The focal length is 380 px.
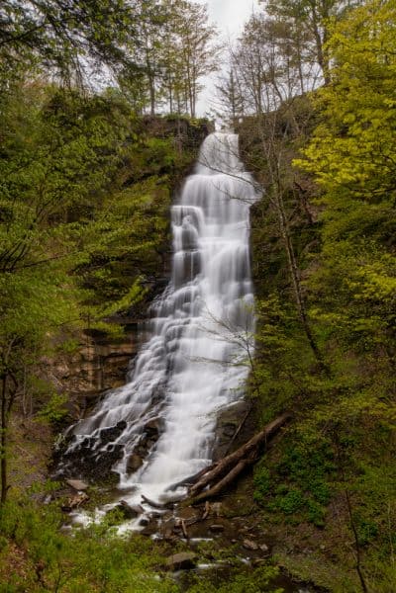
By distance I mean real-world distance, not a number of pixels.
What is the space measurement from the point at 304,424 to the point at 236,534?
9.24 ft

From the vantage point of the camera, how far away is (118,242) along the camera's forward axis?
14.1 meters

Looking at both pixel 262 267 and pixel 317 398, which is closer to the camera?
pixel 317 398

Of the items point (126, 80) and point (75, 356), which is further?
point (75, 356)

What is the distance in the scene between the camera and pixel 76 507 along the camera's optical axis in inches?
345

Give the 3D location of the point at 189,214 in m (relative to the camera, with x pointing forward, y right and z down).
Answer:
(19.08, -0.42, -4.10)

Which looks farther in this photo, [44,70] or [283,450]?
[283,450]

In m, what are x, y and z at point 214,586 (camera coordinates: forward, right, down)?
(5.68, 0.24, 4.34)

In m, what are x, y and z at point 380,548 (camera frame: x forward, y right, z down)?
(6.37, 3.06, 4.22)

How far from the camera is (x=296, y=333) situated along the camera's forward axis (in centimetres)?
978

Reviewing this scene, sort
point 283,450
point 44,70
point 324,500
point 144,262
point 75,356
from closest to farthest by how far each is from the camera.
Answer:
1. point 44,70
2. point 324,500
3. point 283,450
4. point 75,356
5. point 144,262

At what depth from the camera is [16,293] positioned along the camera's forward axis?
3.89 m

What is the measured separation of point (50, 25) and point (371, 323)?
20.1ft

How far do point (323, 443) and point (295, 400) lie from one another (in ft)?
3.62

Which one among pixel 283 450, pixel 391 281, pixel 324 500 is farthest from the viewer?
pixel 283 450

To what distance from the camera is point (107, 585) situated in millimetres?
4000

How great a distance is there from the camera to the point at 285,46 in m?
14.3

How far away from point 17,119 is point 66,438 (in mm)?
10481

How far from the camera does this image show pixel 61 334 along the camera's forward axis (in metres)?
13.2

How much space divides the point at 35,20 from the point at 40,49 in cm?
28

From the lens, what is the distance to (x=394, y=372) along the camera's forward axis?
731 cm

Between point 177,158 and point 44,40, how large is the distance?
18361 mm

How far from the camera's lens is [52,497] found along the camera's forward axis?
9.20 metres
